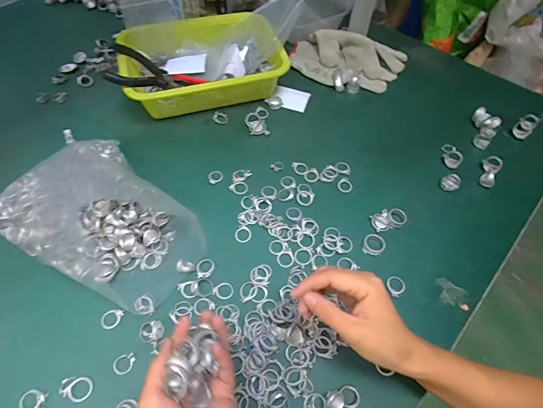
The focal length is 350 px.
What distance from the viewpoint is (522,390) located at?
12.91 inches

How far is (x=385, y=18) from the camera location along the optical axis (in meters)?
2.150

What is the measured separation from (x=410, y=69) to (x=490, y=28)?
0.983 m

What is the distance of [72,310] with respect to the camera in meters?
0.435

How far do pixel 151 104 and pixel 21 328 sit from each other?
359 millimetres

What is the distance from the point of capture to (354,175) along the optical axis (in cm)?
54.6

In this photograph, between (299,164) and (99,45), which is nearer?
(299,164)

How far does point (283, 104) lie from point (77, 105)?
1.183 feet

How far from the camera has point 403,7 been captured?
2.012 m

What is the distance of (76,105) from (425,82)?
2.090 ft

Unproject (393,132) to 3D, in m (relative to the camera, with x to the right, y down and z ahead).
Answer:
(0.216, -0.126, 0.625)

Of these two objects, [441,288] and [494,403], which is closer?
[494,403]

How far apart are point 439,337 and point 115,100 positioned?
24.52 inches

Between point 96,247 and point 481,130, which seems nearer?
point 96,247

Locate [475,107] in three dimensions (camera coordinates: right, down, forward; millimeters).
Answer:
(354, -166, 614)

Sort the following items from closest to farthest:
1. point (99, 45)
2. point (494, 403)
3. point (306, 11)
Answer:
point (494, 403)
point (99, 45)
point (306, 11)

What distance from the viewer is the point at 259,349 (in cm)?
39.1

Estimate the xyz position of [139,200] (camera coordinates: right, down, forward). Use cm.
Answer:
(-17.7, -0.5, 47.5)

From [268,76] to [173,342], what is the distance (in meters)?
0.443

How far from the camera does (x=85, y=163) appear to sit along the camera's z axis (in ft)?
1.666

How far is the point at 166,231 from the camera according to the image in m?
0.472

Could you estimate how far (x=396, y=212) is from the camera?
0.496 metres

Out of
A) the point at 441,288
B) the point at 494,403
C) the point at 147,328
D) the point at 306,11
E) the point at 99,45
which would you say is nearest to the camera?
the point at 494,403
